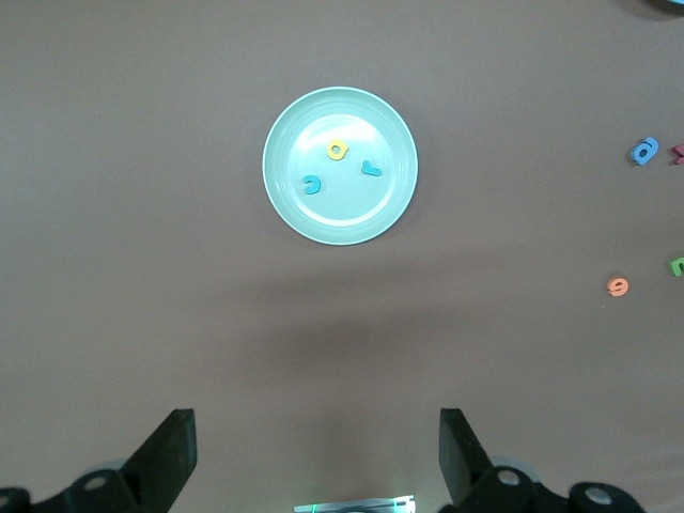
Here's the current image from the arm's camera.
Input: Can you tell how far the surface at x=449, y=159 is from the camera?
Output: Depth: 548 millimetres.
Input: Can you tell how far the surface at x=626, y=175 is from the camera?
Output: Depth: 552 millimetres.
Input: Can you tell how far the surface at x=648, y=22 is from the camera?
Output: Depth: 514 millimetres.
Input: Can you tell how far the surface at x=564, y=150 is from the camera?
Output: Depth: 545 millimetres.
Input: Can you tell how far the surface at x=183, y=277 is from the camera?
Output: Depth: 581 millimetres.
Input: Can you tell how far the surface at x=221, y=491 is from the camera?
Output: Depth: 651 millimetres.
